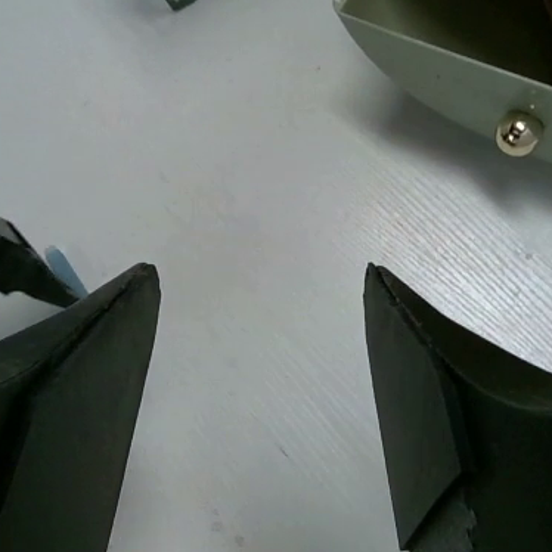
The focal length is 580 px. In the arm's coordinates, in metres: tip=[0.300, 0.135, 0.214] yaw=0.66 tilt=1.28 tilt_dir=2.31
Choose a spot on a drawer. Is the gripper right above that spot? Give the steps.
Drawer: at (459, 33)
Going straight down, the gripper lands at: (367, 372)
Offset right in the picture ≈ 0.070 m
Offset up in the picture ≈ 0.183 m
Picture right, in the arm's axes = (cos(yaw), sin(yaw)) = (cos(0.66), sin(0.66)) = (0.790, 0.613)
Picture up, in the arm's axes = (-sin(yaw), cos(yaw)) = (-0.613, 0.790)
Move = offset right × picture right + offset up × picture up = 0.070 × (0.790, 0.613) + 0.183 × (-0.613, 0.790) = (-0.057, 0.187) m
New position = tip + move = (0.300, 0.135) + (-0.057, 0.187) = (0.243, 0.322) m
Distance to move = √((-0.057)² + 0.187²) = 0.195 m
Lined up (within 0.02 m)? 0.195 ≥ 0.02, so no
